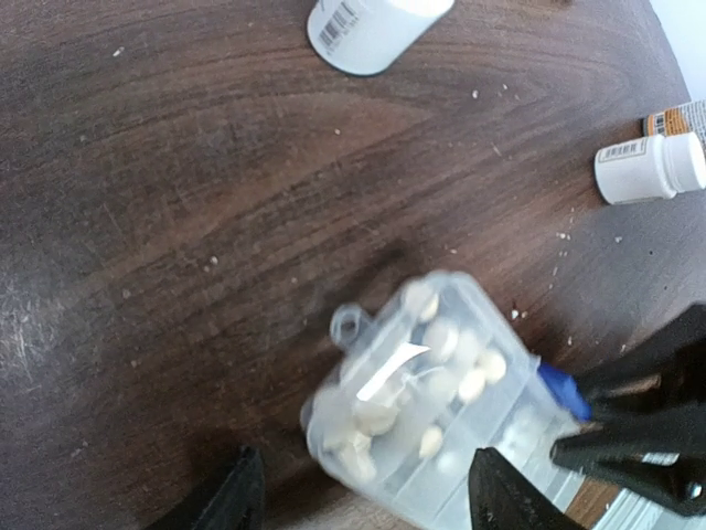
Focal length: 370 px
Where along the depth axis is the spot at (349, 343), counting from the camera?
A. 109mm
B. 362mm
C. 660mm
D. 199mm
A
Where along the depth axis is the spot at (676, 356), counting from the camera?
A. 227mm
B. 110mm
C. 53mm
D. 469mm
B
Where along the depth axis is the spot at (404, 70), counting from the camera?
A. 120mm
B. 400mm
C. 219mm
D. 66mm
A
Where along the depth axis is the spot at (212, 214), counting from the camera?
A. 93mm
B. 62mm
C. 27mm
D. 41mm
A
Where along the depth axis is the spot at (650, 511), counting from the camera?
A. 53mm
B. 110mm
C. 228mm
C
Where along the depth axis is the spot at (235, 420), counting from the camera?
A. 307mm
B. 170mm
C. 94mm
C
